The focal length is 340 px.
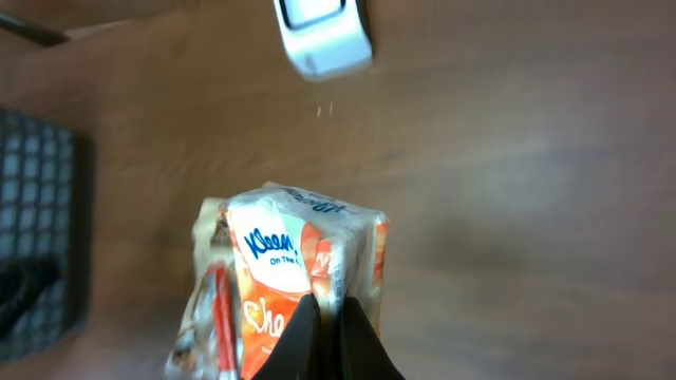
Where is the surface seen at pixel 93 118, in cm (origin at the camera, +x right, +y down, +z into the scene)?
(-43.9, -12.7, 61.7)

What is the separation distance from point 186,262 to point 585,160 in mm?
486

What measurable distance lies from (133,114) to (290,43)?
35.1 cm

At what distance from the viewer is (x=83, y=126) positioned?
2.057 feet

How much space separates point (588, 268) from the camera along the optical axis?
29.1 centimetres

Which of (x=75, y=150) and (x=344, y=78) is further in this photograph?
(x=75, y=150)

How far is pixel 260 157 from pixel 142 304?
0.295 metres

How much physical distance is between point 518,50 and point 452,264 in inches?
8.65

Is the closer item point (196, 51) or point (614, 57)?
point (614, 57)

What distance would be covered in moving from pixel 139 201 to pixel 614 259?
599 millimetres

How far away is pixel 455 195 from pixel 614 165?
0.435ft

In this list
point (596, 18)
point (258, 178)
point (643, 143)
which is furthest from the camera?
point (258, 178)

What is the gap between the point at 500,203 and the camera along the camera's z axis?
32.5 centimetres

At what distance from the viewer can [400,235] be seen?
36.1cm

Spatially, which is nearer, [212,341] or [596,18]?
[596,18]

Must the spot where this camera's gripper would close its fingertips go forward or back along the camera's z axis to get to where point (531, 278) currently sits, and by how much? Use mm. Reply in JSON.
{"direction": "forward", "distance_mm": 212}

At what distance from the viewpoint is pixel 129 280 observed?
1.731ft

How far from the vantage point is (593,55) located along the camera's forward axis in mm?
307

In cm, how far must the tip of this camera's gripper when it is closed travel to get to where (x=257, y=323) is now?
3.5

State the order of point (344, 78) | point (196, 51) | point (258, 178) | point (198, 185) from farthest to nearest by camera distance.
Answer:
point (196, 51) → point (198, 185) → point (258, 178) → point (344, 78)

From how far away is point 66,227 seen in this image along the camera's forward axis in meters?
0.531

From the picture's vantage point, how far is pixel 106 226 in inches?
22.30

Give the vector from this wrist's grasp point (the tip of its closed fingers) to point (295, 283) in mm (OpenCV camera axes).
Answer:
(-12, -7, 7)

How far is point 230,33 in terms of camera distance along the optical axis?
19.59 inches

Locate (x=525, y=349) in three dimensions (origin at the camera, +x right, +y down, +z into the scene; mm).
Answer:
(170, 145, 304)

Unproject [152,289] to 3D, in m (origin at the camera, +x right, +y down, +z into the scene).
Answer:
(-0.270, 0.150, 0.504)

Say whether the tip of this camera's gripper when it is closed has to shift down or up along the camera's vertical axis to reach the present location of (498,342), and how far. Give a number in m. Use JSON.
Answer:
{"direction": "down", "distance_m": 0.107}
